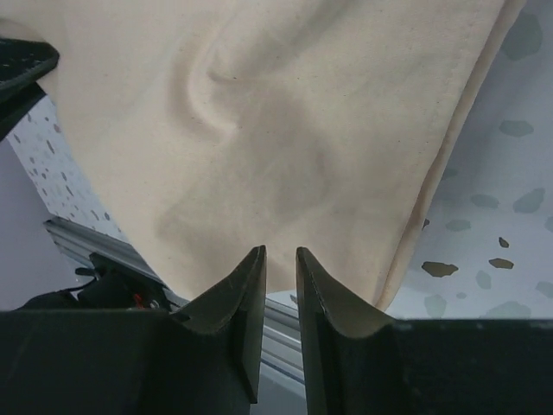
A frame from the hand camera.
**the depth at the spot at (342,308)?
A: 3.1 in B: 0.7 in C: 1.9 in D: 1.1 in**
A

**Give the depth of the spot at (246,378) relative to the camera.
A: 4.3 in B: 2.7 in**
B

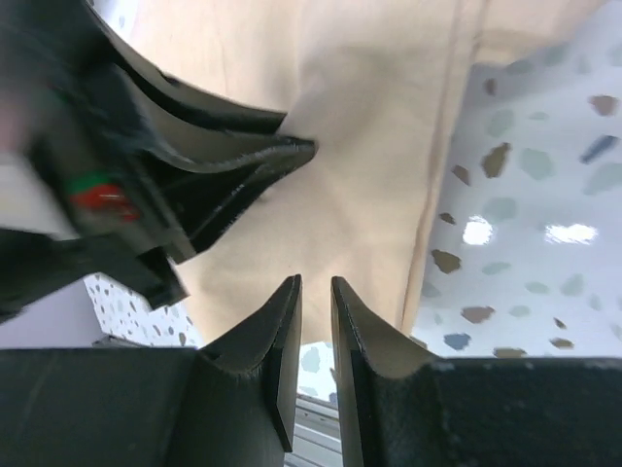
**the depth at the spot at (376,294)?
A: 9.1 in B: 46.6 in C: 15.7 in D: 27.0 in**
A

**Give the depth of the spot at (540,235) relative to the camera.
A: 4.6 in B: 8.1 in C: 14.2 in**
B

